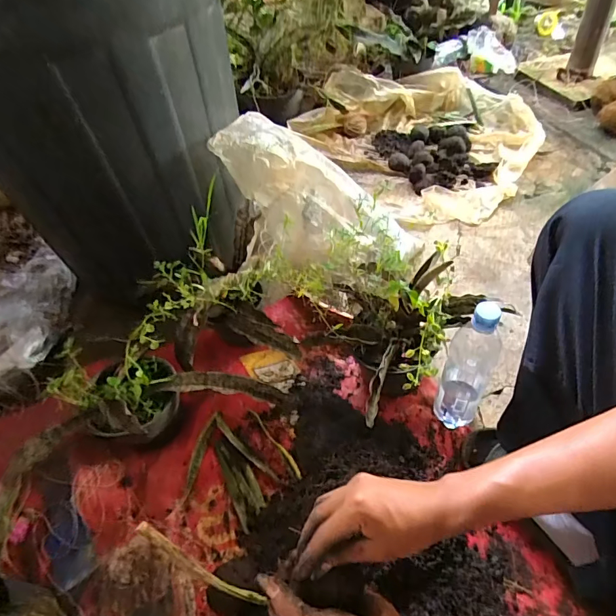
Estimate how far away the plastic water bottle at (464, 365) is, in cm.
62.5
